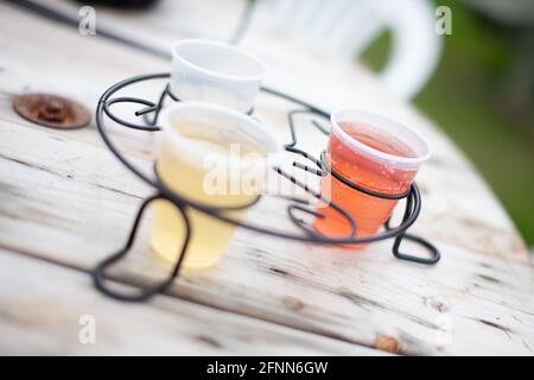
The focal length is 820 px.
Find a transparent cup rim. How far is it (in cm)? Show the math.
Pixel: (226, 113)
Opposite edges: (161, 119), (281, 145)
Apparent size = √((281 - 161)² + (145 - 119)²) = 123 px
Real size ≈ 6.8 cm
Depth = focal length · real size / apparent size = 820 · 6.8 / 123 = 45.3 cm
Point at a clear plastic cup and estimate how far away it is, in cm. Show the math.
Pixel: (208, 176)
Opposite edges: (183, 266), (228, 108)
Apparent size = √((228 - 183)² + (266 - 108)²) = 164 px
Real size ≈ 9.2 cm
Depth = focal length · real size / apparent size = 820 · 9.2 / 164 = 46.0 cm
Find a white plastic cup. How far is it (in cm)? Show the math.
Pixel: (216, 74)
Opposite edges: (172, 62), (260, 84)
Apparent size = √((260 - 172)² + (84 - 62)²) = 91 px
Real size ≈ 6.0 cm
Depth = focal length · real size / apparent size = 820 · 6.0 / 91 = 54.1 cm
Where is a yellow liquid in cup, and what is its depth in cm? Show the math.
Pixel: (195, 190)
Opposite edges: (189, 267), (203, 125)
Apparent size = √((203 - 189)² + (267 - 125)²) = 143 px
Real size ≈ 8.1 cm
Depth = focal length · real size / apparent size = 820 · 8.1 / 143 = 46.4 cm
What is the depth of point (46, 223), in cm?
47.9
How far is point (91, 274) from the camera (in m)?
0.455
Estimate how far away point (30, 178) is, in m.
0.511
